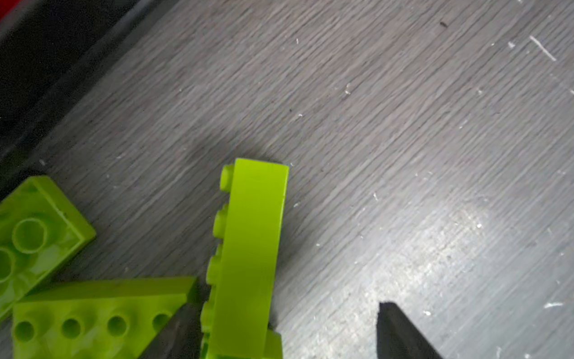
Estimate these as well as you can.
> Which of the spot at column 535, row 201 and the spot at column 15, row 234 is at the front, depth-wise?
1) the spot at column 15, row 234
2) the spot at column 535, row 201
1) the spot at column 15, row 234
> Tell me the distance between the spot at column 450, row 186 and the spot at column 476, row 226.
0.9 in
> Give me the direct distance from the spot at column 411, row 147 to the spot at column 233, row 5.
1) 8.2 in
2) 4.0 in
2) 4.0 in
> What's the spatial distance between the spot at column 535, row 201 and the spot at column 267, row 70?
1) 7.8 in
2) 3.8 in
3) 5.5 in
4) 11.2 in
3) 5.5 in
